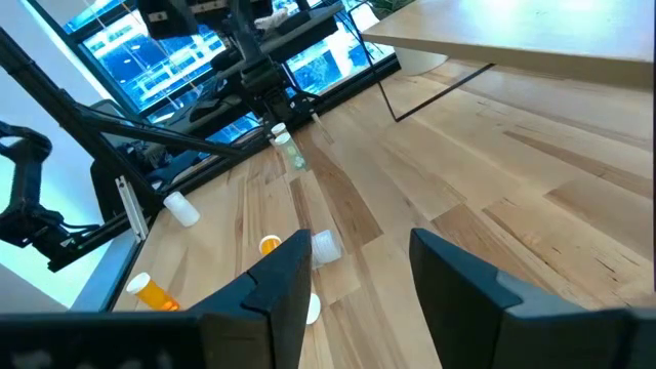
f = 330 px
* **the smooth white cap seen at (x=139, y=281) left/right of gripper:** left
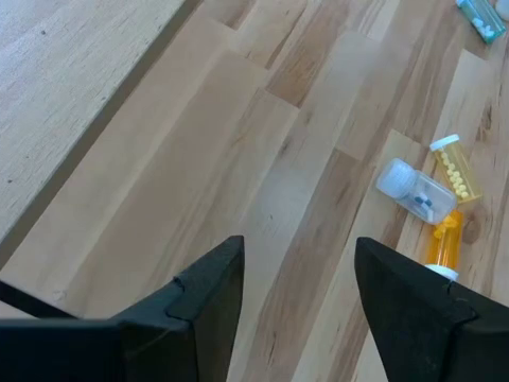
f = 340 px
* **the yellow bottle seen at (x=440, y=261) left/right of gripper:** right
